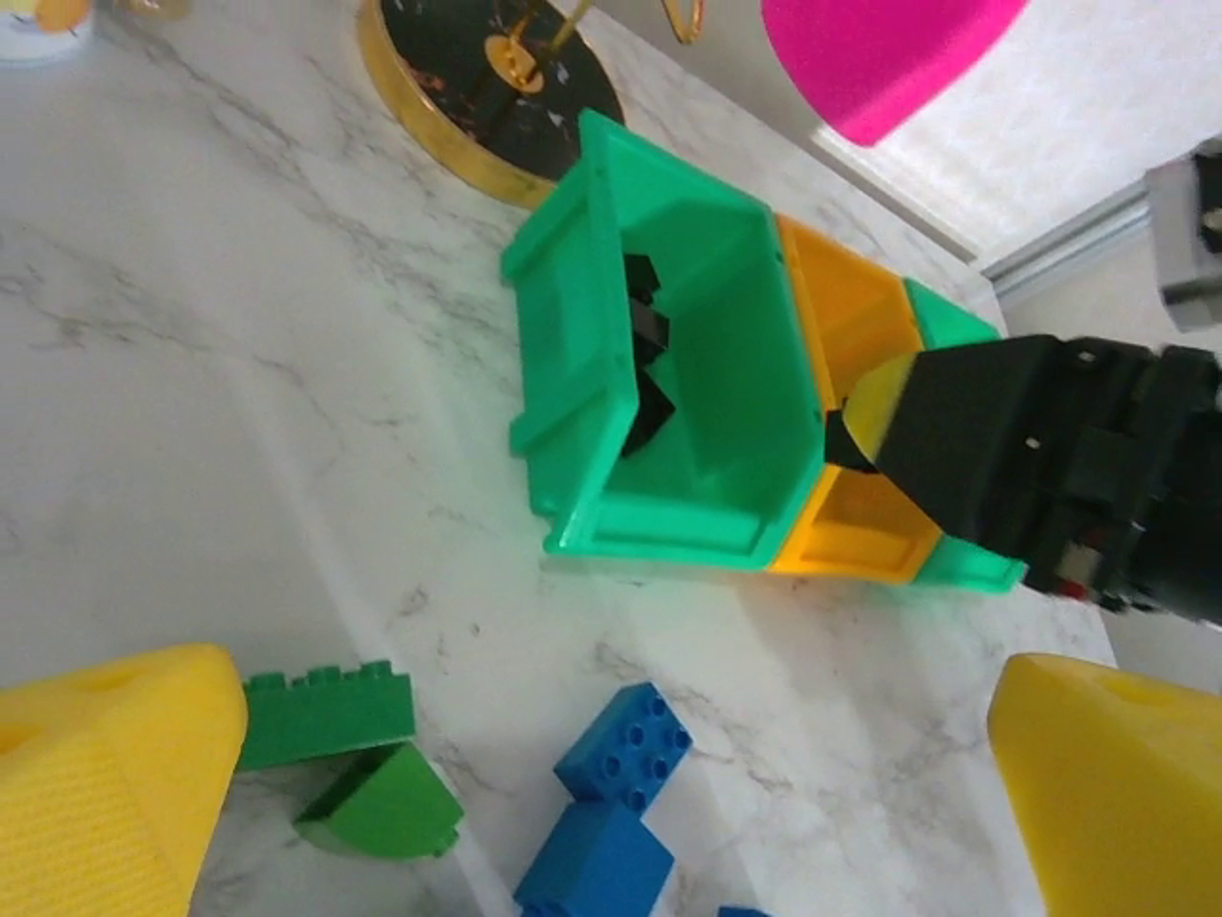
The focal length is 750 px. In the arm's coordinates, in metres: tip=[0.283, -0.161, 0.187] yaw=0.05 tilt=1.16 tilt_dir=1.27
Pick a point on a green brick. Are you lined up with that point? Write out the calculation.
Green brick: pixel (333, 711)
Spot straight below the gripper: (274, 777)
Error right in the image: about 0.012 m
Error up in the image: about 0.018 m
Image right, in the arm's axes = (cos(yaw), sin(yaw)) = (cos(0.05), sin(0.05)) = (0.999, 0.050)
Image up, in the arm's axes = (-sin(yaw), cos(yaw)) = (-0.050, 0.999)
Move = error right * image right + error up * image up = 0.012 * (0.999, 0.050) + 0.018 * (-0.050, 0.999) = (0.011, 0.019) m
Target = tip + move = (0.283, -0.161) + (0.011, 0.019) = (0.294, -0.142) m
Length of the move = sqrt(0.011^2 + 0.019^2) = 0.022 m
Lined up (within 0.02 m)? 0.022 >= 0.02, so no
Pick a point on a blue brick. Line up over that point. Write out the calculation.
Blue brick: pixel (634, 746)
Spot straight below the gripper: (274, 777)
Error right in the image: about 0.127 m
Error up in the image: about 0.022 m
Image right, in the arm's axes = (cos(yaw), sin(yaw)) = (cos(0.05), sin(0.05)) = (0.999, 0.050)
Image up, in the arm's axes = (-sin(yaw), cos(yaw)) = (-0.050, 0.999)
Move = error right * image right + error up * image up = 0.127 * (0.999, 0.050) + 0.022 * (-0.050, 0.999) = (0.126, 0.028) m
Target = tip + move = (0.283, -0.161) + (0.126, 0.028) = (0.409, -0.133) m
Length of the move = sqrt(0.126^2 + 0.028^2) = 0.129 m
Already lined up (within 0.02 m)? 0.129 >= 0.02, so no
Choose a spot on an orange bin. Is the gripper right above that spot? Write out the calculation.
Orange bin: pixel (860, 530)
Spot straight below the gripper: (274, 777)
Error right in the image: about 0.252 m
Error up in the image: about 0.135 m
Image right, in the arm's axes = (cos(yaw), sin(yaw)) = (cos(0.05), sin(0.05)) = (0.999, 0.050)
Image up, in the arm's axes = (-sin(yaw), cos(yaw)) = (-0.050, 0.999)
Move = error right * image right + error up * image up = 0.252 * (0.999, 0.050) + 0.135 * (-0.050, 0.999) = (0.245, 0.147) m
Target = tip + move = (0.283, -0.161) + (0.245, 0.147) = (0.528, -0.014) m
Length of the move = sqrt(0.245^2 + 0.147^2) = 0.286 m
Lined up (within 0.02 m)? 0.286 >= 0.02, so no
